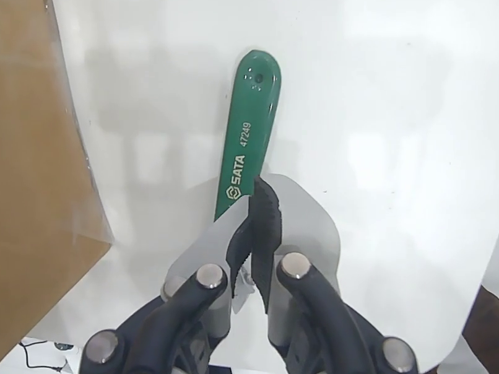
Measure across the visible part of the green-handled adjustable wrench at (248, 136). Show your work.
True size ≈ 2.0 cm
Edges: (226, 133), (268, 140)
Size in pixels = sqrt((268 - 226)^2 + (140 - 133)^2) = 43 px
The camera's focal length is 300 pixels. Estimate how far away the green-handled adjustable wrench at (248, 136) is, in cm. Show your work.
Distance from the camera = focal length * true size / size in pixels = 300 * 2.0 / 43 = 14.0 cm
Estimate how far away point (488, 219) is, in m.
0.150
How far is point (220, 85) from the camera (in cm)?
14.2
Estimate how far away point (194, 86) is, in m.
0.143
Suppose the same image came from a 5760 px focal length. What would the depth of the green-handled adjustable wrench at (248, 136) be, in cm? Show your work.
Distance from the camera = focal length * true size / size in pixels = 5760 * 2.0 / 43 = 267.9 cm
